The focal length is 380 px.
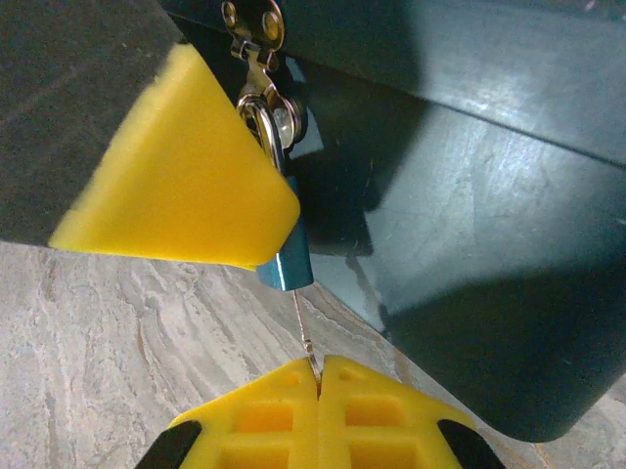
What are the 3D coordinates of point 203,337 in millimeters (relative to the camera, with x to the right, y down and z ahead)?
(-53, 49, 183)

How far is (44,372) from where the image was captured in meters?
0.21

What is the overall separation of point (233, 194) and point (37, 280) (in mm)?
251

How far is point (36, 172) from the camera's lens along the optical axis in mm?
50

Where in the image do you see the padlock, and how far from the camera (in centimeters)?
[291,262], 8.5 centimeters

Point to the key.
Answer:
(306, 337)

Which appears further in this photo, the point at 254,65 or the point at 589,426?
the point at 589,426

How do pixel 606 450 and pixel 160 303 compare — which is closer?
pixel 606 450

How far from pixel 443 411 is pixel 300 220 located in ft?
0.15

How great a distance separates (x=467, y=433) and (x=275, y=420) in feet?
0.12

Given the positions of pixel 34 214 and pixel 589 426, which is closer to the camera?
pixel 34 214

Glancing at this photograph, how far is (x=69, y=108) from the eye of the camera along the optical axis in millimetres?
51

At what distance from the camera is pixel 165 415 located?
16.9cm

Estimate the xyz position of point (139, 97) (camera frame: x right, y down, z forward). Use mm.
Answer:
(-25, -19, 53)

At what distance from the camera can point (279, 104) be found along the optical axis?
86mm

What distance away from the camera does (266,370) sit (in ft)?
0.54

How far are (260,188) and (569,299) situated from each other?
56 millimetres

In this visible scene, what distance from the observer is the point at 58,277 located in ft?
0.80

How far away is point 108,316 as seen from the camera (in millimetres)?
212
